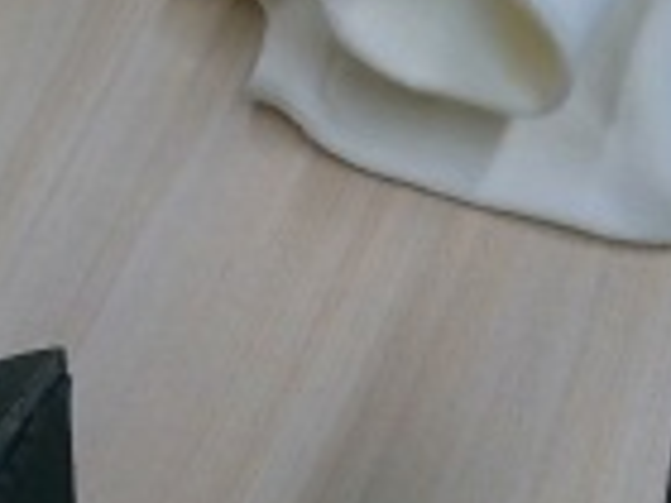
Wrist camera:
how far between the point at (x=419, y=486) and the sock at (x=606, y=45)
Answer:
approx. 104mm
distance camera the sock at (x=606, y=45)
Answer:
approx. 224mm
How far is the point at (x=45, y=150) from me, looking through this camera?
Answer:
approx. 202mm
